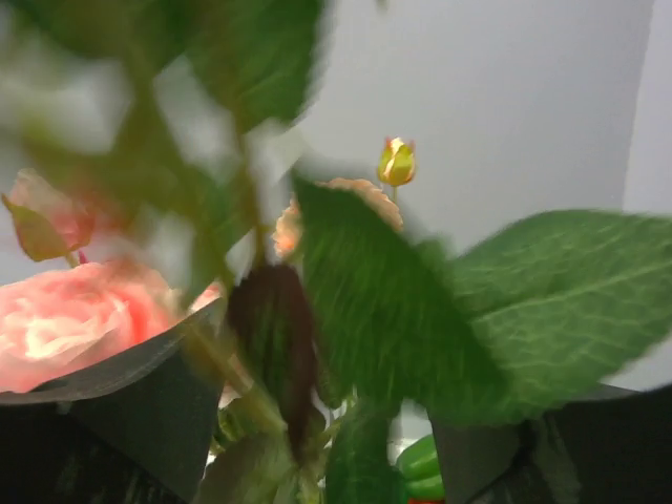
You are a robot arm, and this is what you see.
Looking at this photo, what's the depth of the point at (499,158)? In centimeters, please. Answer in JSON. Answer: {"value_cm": 52.2}
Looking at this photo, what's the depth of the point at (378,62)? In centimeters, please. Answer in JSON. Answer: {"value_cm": 49.2}
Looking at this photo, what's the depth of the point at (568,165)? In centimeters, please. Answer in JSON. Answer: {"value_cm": 52.1}
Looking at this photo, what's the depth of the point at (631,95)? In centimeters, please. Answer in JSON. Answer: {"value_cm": 49.5}
